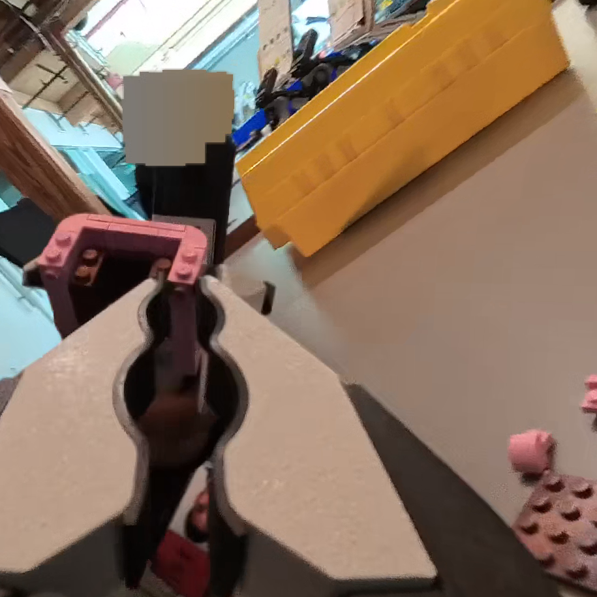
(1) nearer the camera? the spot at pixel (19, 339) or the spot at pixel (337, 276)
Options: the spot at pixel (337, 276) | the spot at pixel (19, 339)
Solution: the spot at pixel (337, 276)
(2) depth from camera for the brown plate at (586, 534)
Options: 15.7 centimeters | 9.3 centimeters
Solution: 15.7 centimeters
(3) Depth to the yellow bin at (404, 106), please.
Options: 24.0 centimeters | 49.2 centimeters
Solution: 49.2 centimeters
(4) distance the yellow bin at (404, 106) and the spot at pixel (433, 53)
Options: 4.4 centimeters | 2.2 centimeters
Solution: 4.4 centimeters
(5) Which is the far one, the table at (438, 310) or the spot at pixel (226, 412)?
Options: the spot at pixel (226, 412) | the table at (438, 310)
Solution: the table at (438, 310)
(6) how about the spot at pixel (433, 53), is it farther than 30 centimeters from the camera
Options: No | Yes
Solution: Yes
